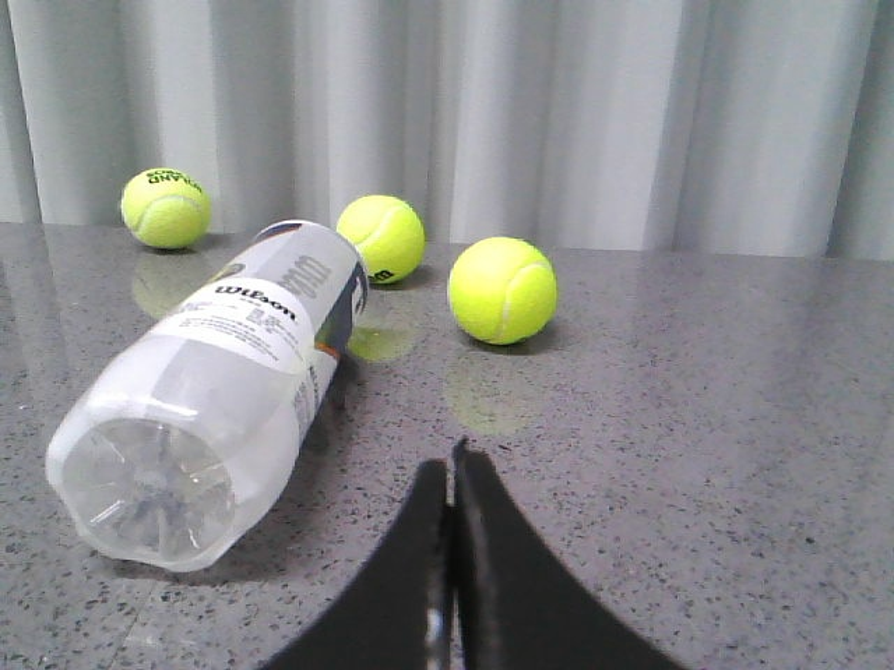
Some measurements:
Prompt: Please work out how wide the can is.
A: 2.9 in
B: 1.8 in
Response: A

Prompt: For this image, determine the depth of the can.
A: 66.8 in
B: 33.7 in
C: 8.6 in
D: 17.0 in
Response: C

